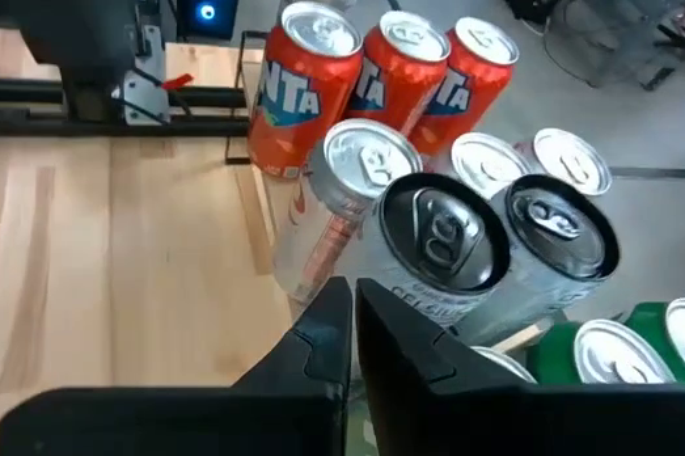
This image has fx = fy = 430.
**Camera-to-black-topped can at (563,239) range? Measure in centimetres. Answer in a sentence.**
From the lens, the black-topped can at (563,239) is about 17.2cm away.

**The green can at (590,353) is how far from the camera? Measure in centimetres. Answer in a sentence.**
The camera is separated from the green can at (590,353) by 18.6cm.

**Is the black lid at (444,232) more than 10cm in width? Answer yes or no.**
No

